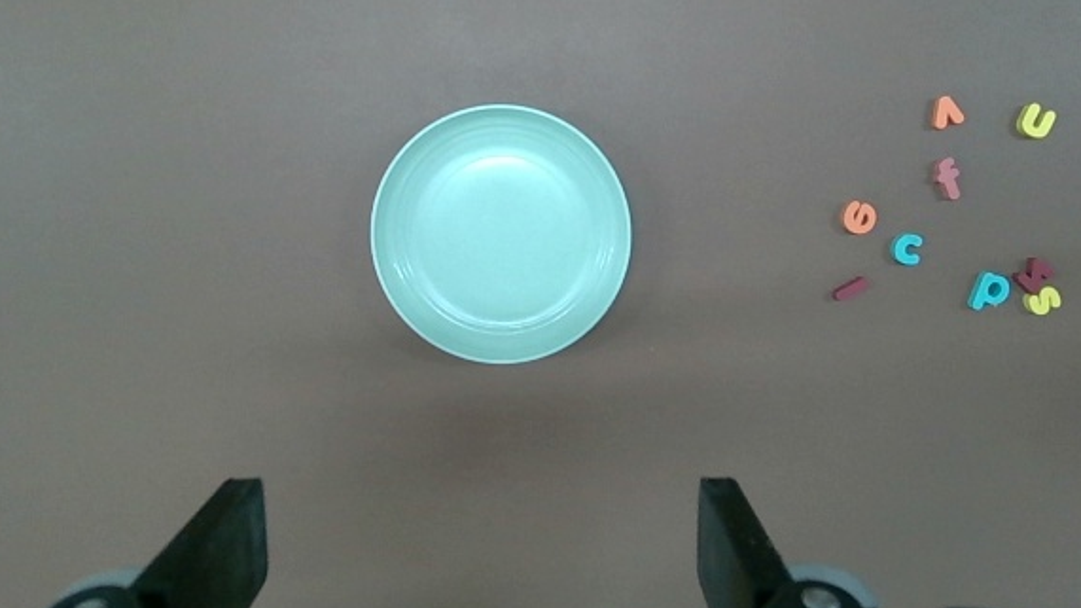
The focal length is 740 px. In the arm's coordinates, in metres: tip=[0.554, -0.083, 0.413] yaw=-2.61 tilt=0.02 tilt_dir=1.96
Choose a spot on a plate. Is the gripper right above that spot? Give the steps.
Plate: at (500, 209)
Going straight down, the gripper lands at: (519, 238)
Offset right in the image ≈ -0.014 m
Offset up in the image ≈ 0.023 m
Image right, in the arm's axes = (cos(yaw), sin(yaw)) = (cos(-2.61), sin(-2.61)) = (-0.862, -0.507)
Image up, in the arm's axes = (-sin(yaw), cos(yaw)) = (0.507, -0.862)
Move = offset right · image right + offset up · image up = -0.014 · (-0.862, -0.507) + 0.023 · (0.507, -0.862) = (0.024, -0.013) m
Target = tip + move = (0.554, -0.083) + (0.024, -0.013) = (0.578, -0.096) m
Length of the move = √(0.024² + (-0.013)²) = 0.027 m
Lined up (within 0.02 m)? 0.027 ≥ 0.02, so no
